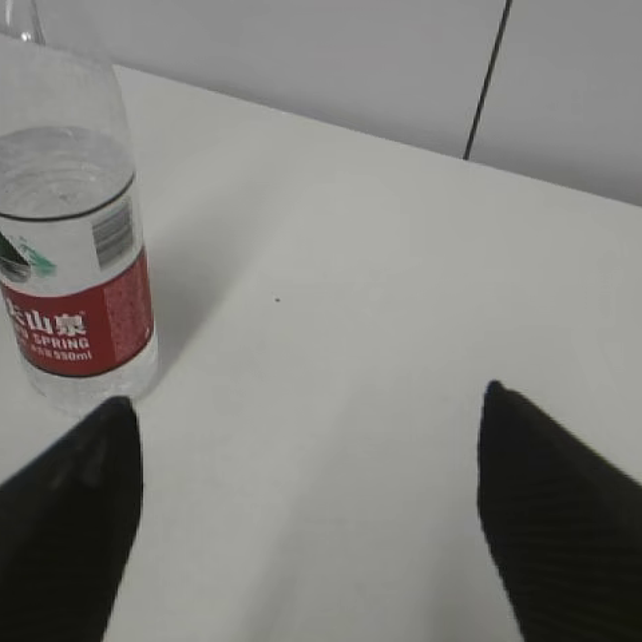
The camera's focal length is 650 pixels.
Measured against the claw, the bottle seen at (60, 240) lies left.
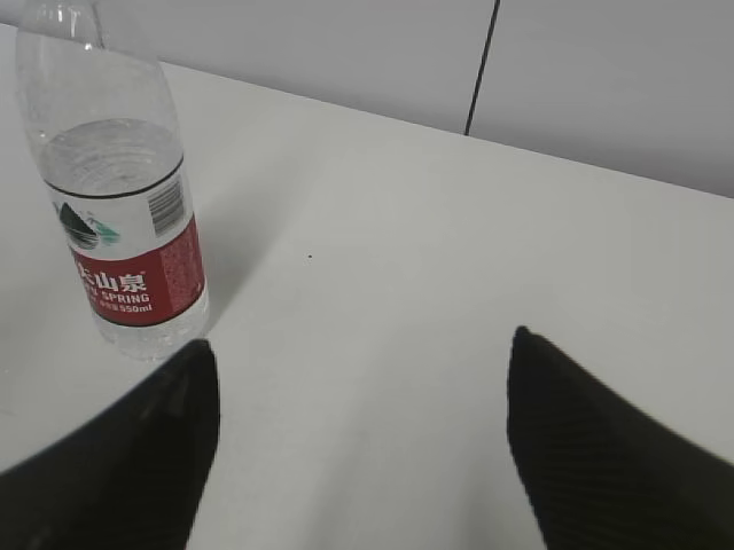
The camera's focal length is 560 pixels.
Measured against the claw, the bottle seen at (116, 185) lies left.
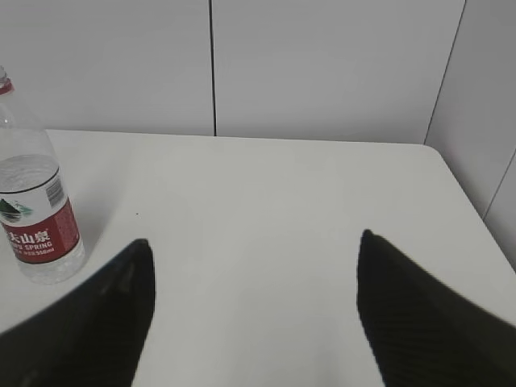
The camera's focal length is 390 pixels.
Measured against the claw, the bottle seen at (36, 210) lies left.
